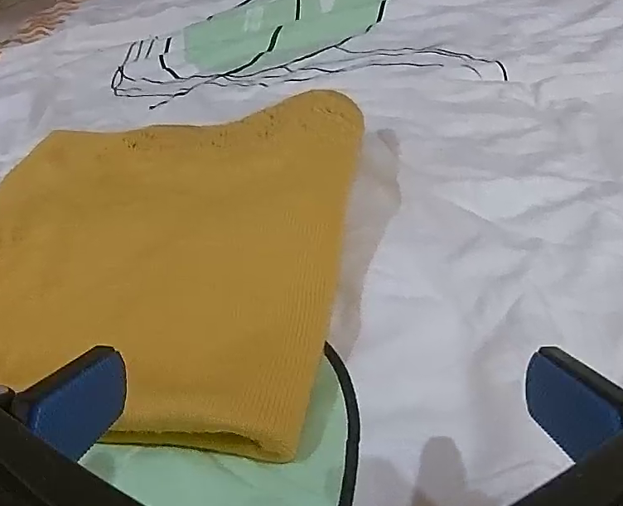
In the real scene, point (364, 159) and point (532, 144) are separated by 99 mm, point to point.
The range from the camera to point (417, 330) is 228 mm.
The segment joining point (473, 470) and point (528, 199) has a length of 151 mm.
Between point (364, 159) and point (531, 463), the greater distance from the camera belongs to point (364, 159).
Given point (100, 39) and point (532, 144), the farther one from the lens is point (100, 39).
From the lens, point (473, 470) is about 178 mm away.
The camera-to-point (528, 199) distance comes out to 284 mm.
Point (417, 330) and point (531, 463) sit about 71 mm from each other.
